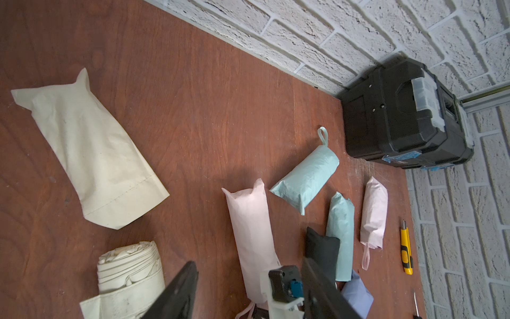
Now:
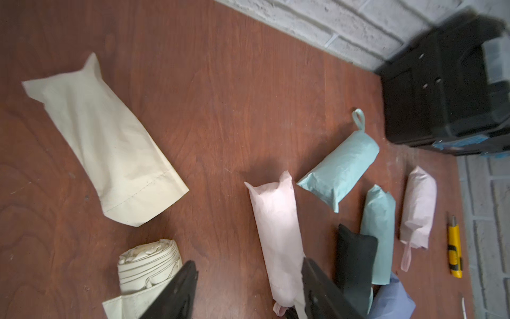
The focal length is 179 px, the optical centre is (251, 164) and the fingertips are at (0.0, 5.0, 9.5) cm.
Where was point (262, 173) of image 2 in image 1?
[238, 180]
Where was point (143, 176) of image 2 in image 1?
[126, 181]
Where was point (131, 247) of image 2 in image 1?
[110, 249]
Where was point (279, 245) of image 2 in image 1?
[253, 245]
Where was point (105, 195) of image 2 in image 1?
[87, 198]
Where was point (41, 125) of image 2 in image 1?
[23, 131]
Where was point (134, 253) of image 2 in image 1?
[114, 253]
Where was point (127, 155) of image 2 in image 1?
[112, 161]
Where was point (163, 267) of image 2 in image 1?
[143, 265]
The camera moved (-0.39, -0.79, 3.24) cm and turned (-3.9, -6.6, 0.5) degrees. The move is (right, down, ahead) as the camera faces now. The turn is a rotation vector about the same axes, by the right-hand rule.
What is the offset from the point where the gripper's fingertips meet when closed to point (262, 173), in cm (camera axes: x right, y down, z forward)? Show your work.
Match in image 1: (238, 180)
Lens distortion: small
Without the rotation = (238, 180) rotated by (3.9, 6.6, -0.5) degrees = (259, 168)
Parallax in y = 168 - 173 = -5 px, too small to triangulate
Depth by eye ≈ 29.4 cm
Right of the camera = (x - centre x) × depth / focal length = (262 - 251) × 29.4 / 179 = 1.8 cm
Down from the camera = (y - centre y) × depth / focal length = (173 - 164) × 29.4 / 179 = 1.5 cm
Offset = (right, down, depth) - fingertips = (1.8, 1.5, 29.4) - (0.0, 5.0, 9.5) = (1.8, -3.5, 19.9) cm
Between the fingers? no
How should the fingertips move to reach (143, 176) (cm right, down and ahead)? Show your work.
Match in image 1: (126, 181)
Lens distortion: small
Without the rotation = (126, 181) rotated by (3.9, 6.6, -0.5) degrees = (155, 169)
Parallax in x = 155 - 143 = 12 px
Pixels from centre = 155 - 251 = -96 px
Depth = (focal length × move right - pixels from centre × move ahead) / parallax = (179 × (-0.39) - (-96) × 3.24) / 12 = (-69.81 - (-311.04)) / 12 = 241.23 / 12 = 20.1 cm
Right of the camera = (x - centre x) × depth / focal length = (143 - 251) × 20.1 / 179 = -12.1 cm
Down from the camera = (y - centre y) × depth / focal length = (176 - 164) × 20.1 / 179 = 1.3 cm
Offset = (right, down, depth) - fingertips = (-12.1, 1.3, 20.1) - (0.0, 5.0, 9.5) = (-12.1, -3.7, 10.6) cm
Between the fingers? no
